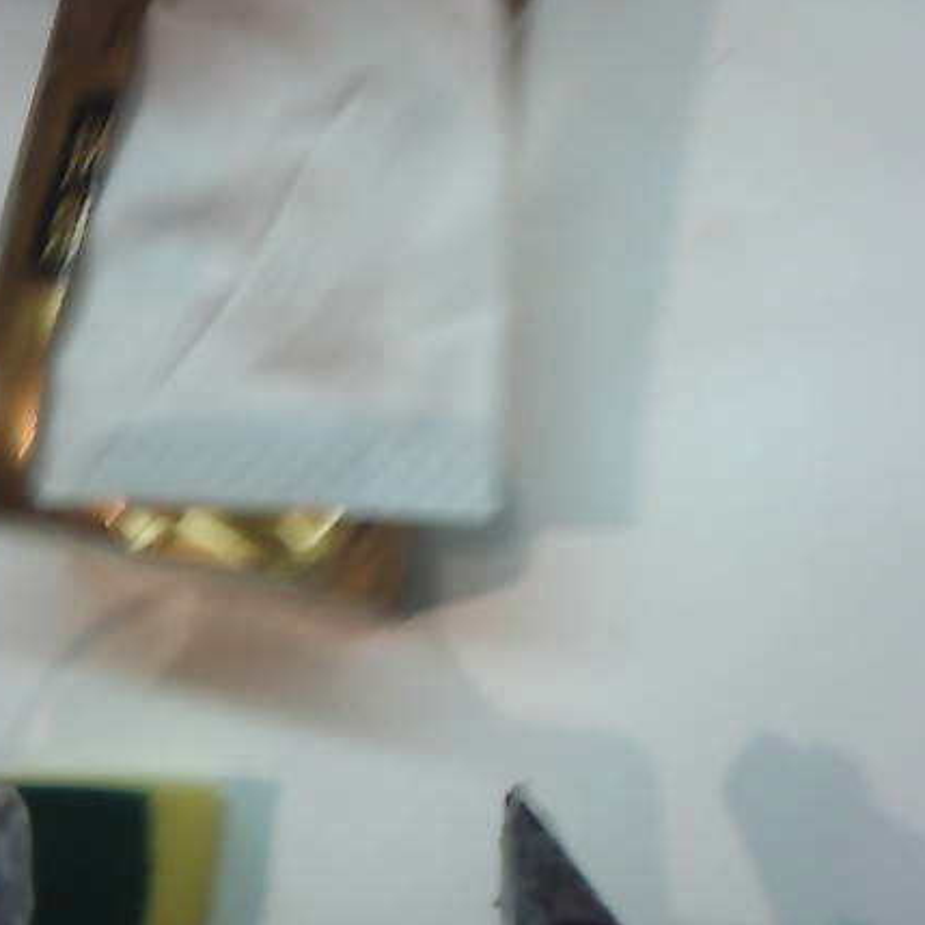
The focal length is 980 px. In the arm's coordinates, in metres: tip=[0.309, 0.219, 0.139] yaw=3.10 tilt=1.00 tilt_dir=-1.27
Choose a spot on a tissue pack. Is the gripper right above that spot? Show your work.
Tissue pack: pixel (261, 255)
Spot straight below the gripper: (579, 807)
Error right in the picture ≈ -0.034 m
Error up in the picture ≈ 0.092 m
Picture right, in the arm's axes = (cos(yaw), sin(yaw)) = (cos(3.10), sin(3.10)) = (-0.999, 0.042)
Picture up, in the arm's axes = (-sin(yaw), cos(yaw)) = (-0.042, -0.999)
Move = error right × picture right + error up × picture up = -0.034 × (-0.999, 0.042) + 0.092 × (-0.042, -0.999) = (0.030, -0.093) m
Target = tip + move = (0.309, 0.219) + (0.030, -0.093) = (0.339, 0.126) m
Length of the move = √(0.030² + (-0.093)²) = 0.098 m
Lined up (within 0.02 m)? 0.098 ≥ 0.02, so no
